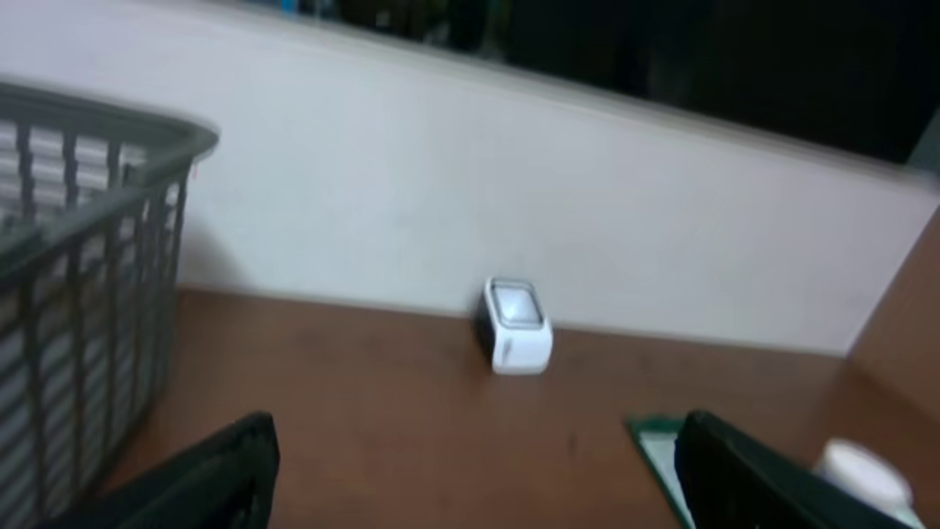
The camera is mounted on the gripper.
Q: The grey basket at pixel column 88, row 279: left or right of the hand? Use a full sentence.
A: For alignment with the grey basket at pixel column 88, row 279, the direction of travel is left.
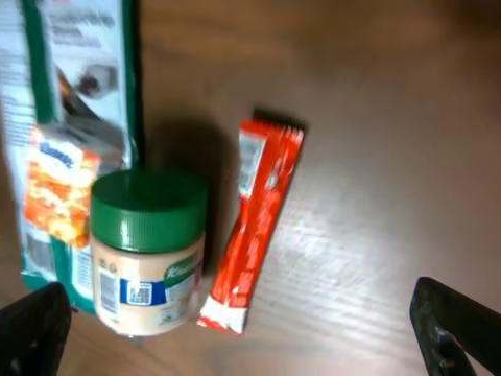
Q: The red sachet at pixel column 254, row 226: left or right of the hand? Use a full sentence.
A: For alignment with the red sachet at pixel column 254, row 226, the direction of travel is right.
